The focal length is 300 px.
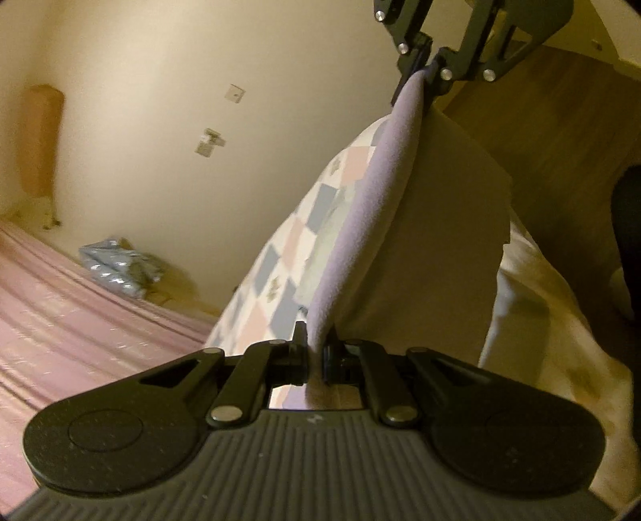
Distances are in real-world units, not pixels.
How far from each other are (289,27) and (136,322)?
2.36 meters

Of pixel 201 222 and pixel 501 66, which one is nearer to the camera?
pixel 501 66

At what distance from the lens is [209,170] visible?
1.89 metres

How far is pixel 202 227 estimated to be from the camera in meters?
2.15

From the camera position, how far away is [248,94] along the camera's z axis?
1.60 meters

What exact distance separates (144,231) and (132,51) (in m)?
1.43

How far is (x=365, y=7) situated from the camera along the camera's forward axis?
1.28 metres

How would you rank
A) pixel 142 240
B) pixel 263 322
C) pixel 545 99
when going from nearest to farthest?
pixel 263 322 < pixel 545 99 < pixel 142 240

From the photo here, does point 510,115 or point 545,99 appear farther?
point 510,115

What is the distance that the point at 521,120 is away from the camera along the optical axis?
1.04 m

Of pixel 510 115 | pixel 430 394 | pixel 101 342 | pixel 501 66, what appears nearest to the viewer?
pixel 430 394

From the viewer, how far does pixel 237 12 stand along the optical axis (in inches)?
50.32

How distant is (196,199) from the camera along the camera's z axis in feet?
6.60

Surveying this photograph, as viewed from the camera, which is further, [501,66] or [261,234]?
[261,234]

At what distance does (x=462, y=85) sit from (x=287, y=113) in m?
1.15

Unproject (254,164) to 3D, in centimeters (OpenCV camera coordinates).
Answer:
(-41.3, -59.9, 187.9)

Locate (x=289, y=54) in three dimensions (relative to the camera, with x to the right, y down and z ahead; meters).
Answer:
(-0.159, -1.191, 1.462)

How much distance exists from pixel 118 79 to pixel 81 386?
210.5cm

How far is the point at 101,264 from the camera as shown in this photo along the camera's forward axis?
1922 mm

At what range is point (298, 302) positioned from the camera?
60.0 cm

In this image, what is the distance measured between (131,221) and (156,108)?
96.7cm

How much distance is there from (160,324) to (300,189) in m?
1.54

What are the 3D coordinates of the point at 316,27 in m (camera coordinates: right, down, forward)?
(0.002, -1.340, 1.367)
